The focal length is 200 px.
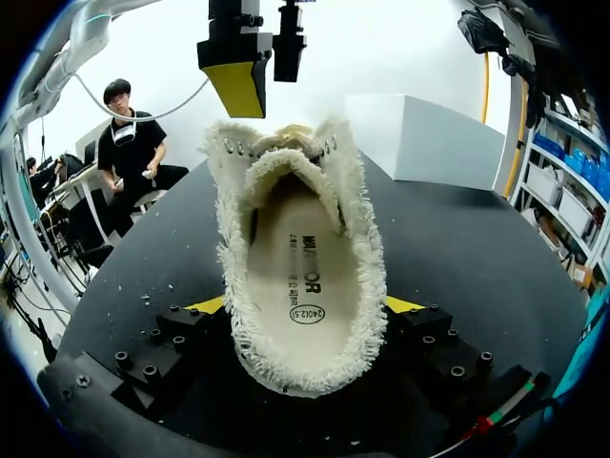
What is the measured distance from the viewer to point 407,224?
0.198 meters

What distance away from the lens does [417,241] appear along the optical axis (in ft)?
0.575

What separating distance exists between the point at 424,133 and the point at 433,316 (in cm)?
29.2

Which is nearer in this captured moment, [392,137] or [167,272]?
[167,272]

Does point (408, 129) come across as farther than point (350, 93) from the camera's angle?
No

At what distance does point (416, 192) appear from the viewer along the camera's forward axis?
268mm

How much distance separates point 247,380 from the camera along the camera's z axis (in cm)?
7.7

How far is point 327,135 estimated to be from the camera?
0.412 ft

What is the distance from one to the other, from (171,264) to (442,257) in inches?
9.63

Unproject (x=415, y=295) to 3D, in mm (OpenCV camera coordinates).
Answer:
(79, 50, 126)

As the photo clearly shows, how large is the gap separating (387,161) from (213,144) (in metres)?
0.299

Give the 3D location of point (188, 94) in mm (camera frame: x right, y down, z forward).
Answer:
(-908, -1012, 1099)

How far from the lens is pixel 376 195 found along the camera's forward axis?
253mm

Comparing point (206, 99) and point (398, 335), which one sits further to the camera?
point (206, 99)

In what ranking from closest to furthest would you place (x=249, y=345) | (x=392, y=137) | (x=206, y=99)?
(x=249, y=345) → (x=392, y=137) → (x=206, y=99)

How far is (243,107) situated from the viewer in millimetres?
87

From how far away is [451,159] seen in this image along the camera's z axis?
0.906 ft

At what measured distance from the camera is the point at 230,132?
11.2 centimetres

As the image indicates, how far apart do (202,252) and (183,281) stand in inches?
1.38

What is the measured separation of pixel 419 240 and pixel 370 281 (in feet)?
0.421

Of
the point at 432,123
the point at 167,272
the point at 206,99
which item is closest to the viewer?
the point at 167,272

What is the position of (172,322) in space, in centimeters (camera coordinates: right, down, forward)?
(-5.5, 3.9, 6.2)

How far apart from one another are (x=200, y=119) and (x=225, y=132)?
1.579m
